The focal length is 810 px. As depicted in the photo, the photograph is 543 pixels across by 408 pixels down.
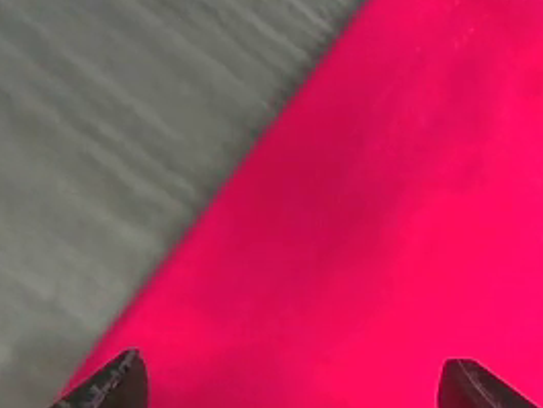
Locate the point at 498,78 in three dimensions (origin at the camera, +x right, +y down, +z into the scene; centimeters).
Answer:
(5.3, -2.9, 18.6)

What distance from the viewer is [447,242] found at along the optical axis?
190 mm

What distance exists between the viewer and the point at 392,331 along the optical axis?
191 millimetres

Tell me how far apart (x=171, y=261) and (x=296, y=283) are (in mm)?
29

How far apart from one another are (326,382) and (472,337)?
38 mm

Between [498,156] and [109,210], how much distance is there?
0.09 meters

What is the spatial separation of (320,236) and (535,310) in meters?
0.06

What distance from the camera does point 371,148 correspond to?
0.602 feet

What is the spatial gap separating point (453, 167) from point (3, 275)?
0.340 ft

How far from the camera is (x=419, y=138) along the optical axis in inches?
7.28

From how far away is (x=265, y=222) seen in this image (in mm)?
182

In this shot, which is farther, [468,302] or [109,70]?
[468,302]

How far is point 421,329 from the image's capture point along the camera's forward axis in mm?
192

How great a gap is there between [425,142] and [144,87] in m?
0.06

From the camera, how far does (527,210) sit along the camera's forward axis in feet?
0.63

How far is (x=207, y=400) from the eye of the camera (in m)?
0.19

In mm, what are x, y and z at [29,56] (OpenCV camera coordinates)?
(-49, -30, 170)

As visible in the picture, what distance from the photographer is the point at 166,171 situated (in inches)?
6.99

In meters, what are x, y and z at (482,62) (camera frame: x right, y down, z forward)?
(0.048, -0.032, 0.185)
